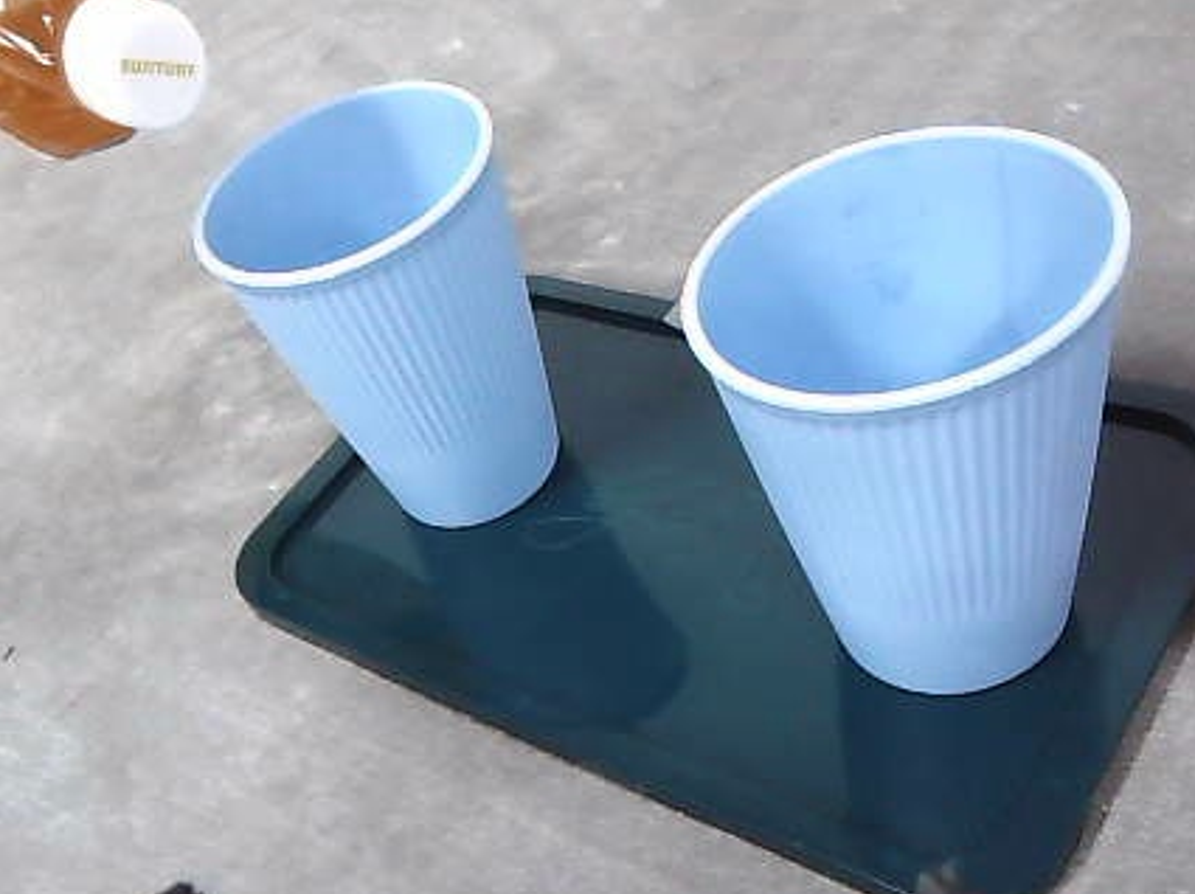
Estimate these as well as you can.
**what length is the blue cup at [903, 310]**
11.5 cm

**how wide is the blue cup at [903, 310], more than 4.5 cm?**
yep

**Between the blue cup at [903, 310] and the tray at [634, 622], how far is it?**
11.0 cm

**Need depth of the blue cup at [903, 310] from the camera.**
28.7 cm

